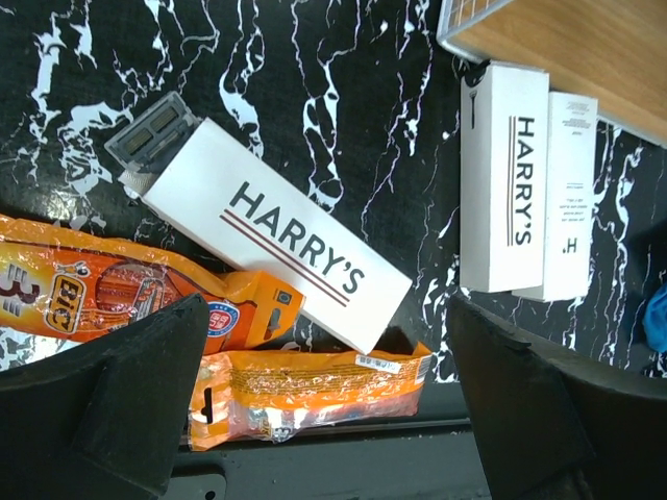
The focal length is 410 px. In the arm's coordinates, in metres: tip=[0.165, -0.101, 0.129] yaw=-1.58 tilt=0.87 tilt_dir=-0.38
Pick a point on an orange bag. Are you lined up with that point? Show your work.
Orange bag: at (73, 285)
Going straight down, the gripper lands at: (271, 277)
Offset right in the picture: about -0.097 m
Offset up in the picture: about -0.003 m
Picture right, in the arm's axes = (cos(yaw), sin(yaw)) = (cos(-1.58), sin(-1.58)) = (-0.009, -1.000)
Picture up, in the arm's axes = (-sin(yaw), cos(yaw)) = (1.000, -0.009)
Move = offset right * picture right + offset up * picture up = -0.097 * (-0.009, -1.000) + (-0.003) * (1.000, -0.009) = (-0.002, 0.097) m
New position = tip + move = (0.165, -0.101) + (-0.002, 0.097) = (0.163, -0.004) m
Distance to move = sqrt((-0.002)^2 + 0.097^2) = 0.097 m
Lined up (within 0.02 m)? 0.097 >= 0.02, so no
